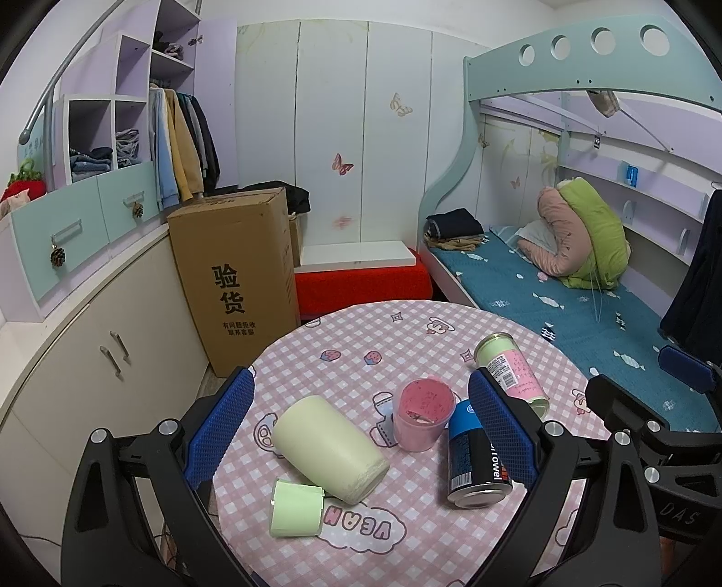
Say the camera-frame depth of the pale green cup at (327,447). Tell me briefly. Roughly 222 millimeters from the viewpoint.
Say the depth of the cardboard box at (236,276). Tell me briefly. Roughly 1001 millimeters from the viewpoint.
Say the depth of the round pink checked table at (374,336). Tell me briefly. Roughly 475 millimeters from the viewpoint.
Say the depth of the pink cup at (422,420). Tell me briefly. Roughly 258 millimeters from the viewpoint.
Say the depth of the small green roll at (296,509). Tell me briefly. Roughly 180 millimeters from the viewpoint.
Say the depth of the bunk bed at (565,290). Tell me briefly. Roughly 1153 millimeters from the viewpoint.
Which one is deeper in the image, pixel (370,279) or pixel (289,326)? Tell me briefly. Pixel (370,279), by depth.
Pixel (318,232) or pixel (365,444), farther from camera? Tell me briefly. Farther: pixel (318,232)
